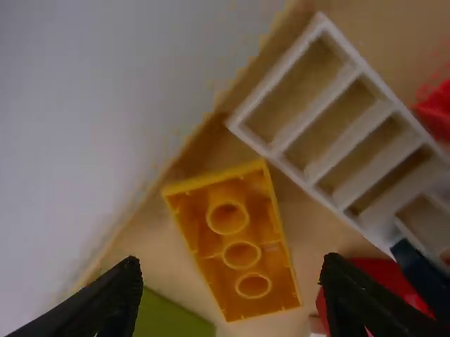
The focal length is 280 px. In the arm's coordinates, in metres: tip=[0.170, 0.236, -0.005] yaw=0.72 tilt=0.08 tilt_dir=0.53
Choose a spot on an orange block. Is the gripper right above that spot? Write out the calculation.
Orange block: pixel (247, 242)
Where the gripper would land: (231, 264)
Gap right in the image ≈ 0.006 m
Gap up in the image ≈ 0.010 m
Image right, in the arm's axes = (cos(yaw), sin(yaw)) = (cos(0.72), sin(0.72)) = (0.752, 0.659)
Image up, in the arm's axes = (-sin(yaw), cos(yaw)) = (-0.659, 0.752)
Move = gap right × image right + gap up × image up = 0.006 × (0.752, 0.659) + 0.010 × (-0.659, 0.752) = (-0.002, 0.011) m
Target = tip + move = (0.170, 0.236) + (-0.002, 0.011) = (0.168, 0.247) m
Distance to move = √((-0.002)² + 0.011²) = 0.011 m
Lined up (within 0.02 m)? 0.011 < 0.02, so yes
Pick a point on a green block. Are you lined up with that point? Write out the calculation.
Green block: pixel (169, 316)
Where the gripper would land: (231, 264)
Gap right in the image ≈ -0.030 m
Gap up in the image ≈ -0.051 m
Image right, in the arm's axes = (cos(yaw), sin(yaw)) = (cos(0.72), sin(0.72)) = (0.752, 0.659)
Image up, in the arm's axes = (-sin(yaw), cos(yaw)) = (-0.659, 0.752)
Move = gap right × image right + gap up × image up = -0.030 × (0.752, 0.659) + (-0.051) × (-0.659, 0.752) = (0.011, -0.058) m
Target = tip + move = (0.170, 0.236) + (0.011, -0.058) = (0.181, 0.178) m
Distance to move = √(0.011² + (-0.058)²) = 0.059 m
Lined up (within 0.02 m)? 0.059 ≥ 0.02, so no
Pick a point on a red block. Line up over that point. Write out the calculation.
Red block: pixel (391, 276)
Where the gripper would land: (231, 264)
Gap right in the image ≈ 0.073 m
Gap up in the image ≈ -0.026 m
Image right, in the arm's axes = (cos(yaw), sin(yaw)) = (cos(0.72), sin(0.72)) = (0.752, 0.659)
Image up, in the arm's axes = (-sin(yaw), cos(yaw)) = (-0.659, 0.752)
Move = gap right × image right + gap up × image up = 0.073 × (0.752, 0.659) + (-0.026) × (-0.659, 0.752) = (0.072, 0.029) m
Target = tip + move = (0.170, 0.236) + (0.072, 0.029) = (0.242, 0.265) m
Distance to move = √(0.072² + 0.029²) = 0.078 m
Lined up already (within 0.02 m)? 0.078 ≥ 0.02, so no
